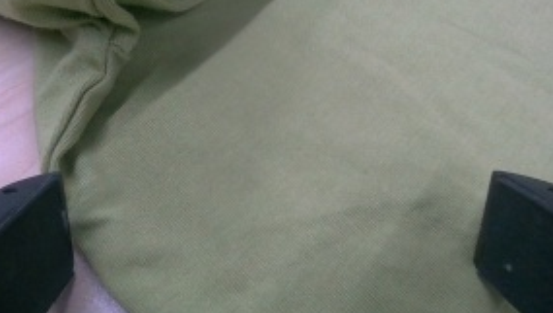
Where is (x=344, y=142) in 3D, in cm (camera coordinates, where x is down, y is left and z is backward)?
(-0.4, -1.8, -11.4)

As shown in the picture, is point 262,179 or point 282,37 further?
point 282,37

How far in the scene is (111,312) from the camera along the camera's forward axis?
0.09m

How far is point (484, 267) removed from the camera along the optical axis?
3.53 inches

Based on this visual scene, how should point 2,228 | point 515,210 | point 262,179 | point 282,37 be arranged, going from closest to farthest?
point 2,228, point 515,210, point 262,179, point 282,37

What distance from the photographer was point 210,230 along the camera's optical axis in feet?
0.29

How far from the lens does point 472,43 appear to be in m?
0.14

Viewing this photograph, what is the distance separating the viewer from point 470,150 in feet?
0.39

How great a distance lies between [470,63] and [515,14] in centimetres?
2.8

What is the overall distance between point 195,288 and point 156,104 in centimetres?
4.5

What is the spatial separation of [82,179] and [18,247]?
0.03 meters

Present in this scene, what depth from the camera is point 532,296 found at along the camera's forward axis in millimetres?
78

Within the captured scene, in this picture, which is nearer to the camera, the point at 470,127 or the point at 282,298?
the point at 282,298

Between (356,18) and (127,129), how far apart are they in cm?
8.1

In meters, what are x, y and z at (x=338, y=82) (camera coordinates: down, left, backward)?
(-0.021, -0.017, -0.123)

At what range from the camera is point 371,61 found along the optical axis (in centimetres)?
12.8

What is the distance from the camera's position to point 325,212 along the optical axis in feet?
0.34

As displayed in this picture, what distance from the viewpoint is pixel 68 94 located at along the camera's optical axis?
92 millimetres

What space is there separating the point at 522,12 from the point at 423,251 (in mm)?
91

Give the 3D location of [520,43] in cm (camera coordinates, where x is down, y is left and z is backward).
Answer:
(-3.4, -7.4, -13.7)

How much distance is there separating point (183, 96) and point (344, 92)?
0.149 feet

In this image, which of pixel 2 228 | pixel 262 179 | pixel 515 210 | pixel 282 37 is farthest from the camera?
pixel 282 37

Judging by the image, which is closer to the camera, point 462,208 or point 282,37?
point 462,208
